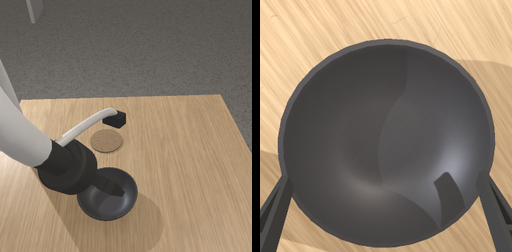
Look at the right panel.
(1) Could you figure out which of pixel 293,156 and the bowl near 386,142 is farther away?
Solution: the bowl near 386,142
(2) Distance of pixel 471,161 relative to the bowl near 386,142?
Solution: about 2.3 inches
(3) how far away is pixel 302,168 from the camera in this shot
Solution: about 6.5 inches
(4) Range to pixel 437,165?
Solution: about 7.3 inches
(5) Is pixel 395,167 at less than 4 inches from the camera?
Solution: no
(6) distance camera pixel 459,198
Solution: about 6.8 inches
